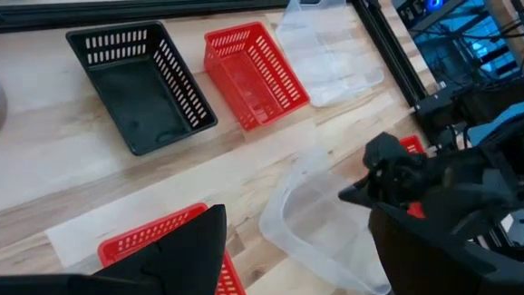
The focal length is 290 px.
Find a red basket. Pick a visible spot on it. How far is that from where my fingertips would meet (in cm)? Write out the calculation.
Where the fingertips would meet: at (299, 217), depth ≈ 11.0 cm
Red basket: at (249, 72), depth ≈ 49.8 cm
Forward = object depth - fingertip depth = 49.8 - 11.0 = 38.8 cm
Right of the fingertips ≈ -4.8 cm
Down from the fingertips ≈ -17.9 cm
Total distance = √(forward² + right² + down²) = √(38.8² + (-4.8)² + (-17.9)²) = 43.0 cm
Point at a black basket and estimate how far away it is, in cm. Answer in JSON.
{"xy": [129, 57], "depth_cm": 39.5}
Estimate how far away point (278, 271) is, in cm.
41.9
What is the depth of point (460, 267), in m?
0.063
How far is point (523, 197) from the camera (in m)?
0.280
